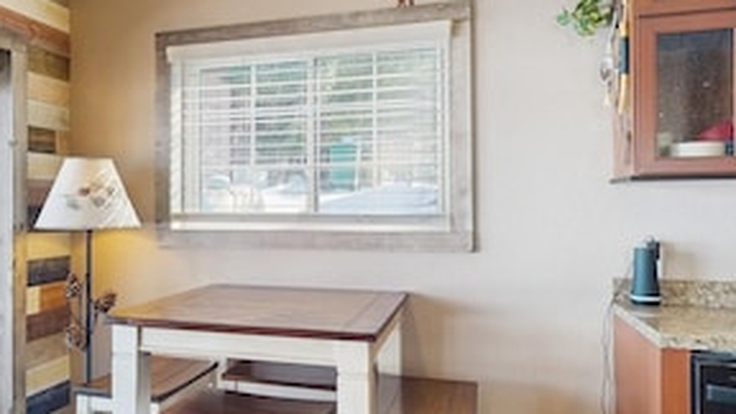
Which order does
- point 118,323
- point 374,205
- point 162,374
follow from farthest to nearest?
point 374,205 → point 162,374 → point 118,323

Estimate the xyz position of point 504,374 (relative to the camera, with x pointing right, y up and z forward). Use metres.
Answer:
(0.52, -0.68, 2.78)

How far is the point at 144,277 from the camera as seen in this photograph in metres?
3.08

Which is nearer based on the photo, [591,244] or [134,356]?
[134,356]

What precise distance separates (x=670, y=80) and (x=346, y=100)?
48.6 inches

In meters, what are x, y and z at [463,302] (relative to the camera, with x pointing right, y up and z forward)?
(0.37, -0.39, 2.81)

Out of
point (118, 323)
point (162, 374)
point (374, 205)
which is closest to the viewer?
point (118, 323)

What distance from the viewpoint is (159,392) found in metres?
2.24

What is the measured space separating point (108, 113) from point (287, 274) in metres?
1.21

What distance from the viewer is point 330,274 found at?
2919mm

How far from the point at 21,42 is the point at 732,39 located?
2.75 meters

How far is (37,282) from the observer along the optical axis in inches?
113

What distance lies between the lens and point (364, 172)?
2924mm

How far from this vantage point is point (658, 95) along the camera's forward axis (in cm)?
233

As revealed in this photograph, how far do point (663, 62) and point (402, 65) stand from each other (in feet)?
3.26

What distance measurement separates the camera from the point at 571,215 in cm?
273

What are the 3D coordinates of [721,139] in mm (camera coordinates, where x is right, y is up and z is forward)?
(1110, 219, 2326)

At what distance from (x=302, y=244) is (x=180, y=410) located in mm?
1036

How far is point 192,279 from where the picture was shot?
3047 mm

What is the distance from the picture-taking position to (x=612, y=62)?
8.34ft

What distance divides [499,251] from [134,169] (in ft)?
5.69

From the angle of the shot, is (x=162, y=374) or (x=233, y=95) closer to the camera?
(x=162, y=374)

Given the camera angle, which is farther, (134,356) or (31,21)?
(31,21)
